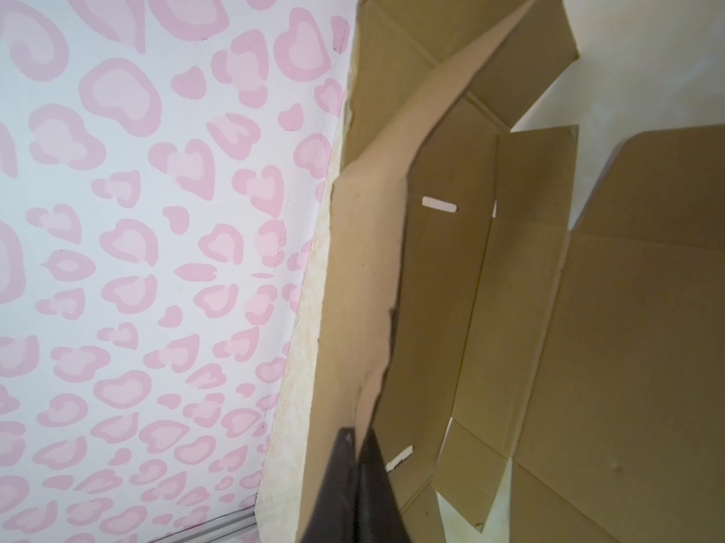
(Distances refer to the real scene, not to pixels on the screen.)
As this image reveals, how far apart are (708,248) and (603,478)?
0.113 meters

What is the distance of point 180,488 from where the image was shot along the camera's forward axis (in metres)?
0.593

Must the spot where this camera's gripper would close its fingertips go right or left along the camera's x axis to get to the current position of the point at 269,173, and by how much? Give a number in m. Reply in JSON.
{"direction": "left", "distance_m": 0.132}

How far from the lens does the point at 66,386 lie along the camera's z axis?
1.371 feet

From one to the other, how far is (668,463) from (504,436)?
0.245 ft

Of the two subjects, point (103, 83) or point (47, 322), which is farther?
point (47, 322)

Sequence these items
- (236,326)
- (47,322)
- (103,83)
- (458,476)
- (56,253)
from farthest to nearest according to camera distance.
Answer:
(236,326) > (47,322) > (56,253) > (103,83) > (458,476)

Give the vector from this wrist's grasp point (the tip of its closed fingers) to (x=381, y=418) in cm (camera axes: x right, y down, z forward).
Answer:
(1.2, 1.7, 5.6)

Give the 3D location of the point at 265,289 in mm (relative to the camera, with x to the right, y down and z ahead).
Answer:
(-165, 28, 509)

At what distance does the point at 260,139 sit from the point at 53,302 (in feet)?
1.076

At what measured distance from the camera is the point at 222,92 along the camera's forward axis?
371mm

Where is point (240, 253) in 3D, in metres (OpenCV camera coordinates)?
(-0.189, -0.026, 0.463)

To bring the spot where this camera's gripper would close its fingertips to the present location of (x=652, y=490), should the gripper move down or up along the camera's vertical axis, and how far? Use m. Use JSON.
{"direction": "down", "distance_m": 0.044}

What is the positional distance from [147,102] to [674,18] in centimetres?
44.4

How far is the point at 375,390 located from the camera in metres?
0.078

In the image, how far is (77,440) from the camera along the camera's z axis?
0.456m

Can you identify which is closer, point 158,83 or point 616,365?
point 616,365

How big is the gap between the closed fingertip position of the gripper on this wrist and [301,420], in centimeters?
43.9

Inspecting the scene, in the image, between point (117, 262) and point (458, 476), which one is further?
point (117, 262)

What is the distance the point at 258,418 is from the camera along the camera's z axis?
0.621 meters

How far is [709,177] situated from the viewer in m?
0.139

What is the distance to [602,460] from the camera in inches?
6.29

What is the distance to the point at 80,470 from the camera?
1.564ft

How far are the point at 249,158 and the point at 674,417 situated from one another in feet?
1.487

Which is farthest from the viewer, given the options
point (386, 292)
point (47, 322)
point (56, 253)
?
point (47, 322)

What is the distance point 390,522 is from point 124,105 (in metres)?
0.442

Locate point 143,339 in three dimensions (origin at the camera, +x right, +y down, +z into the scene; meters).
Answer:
(-0.328, 0.095, 0.444)
